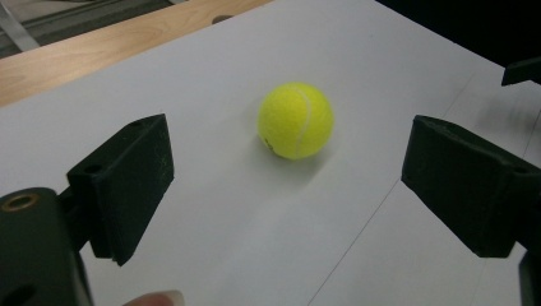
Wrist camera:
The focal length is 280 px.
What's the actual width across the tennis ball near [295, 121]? 6.3 centimetres wide.
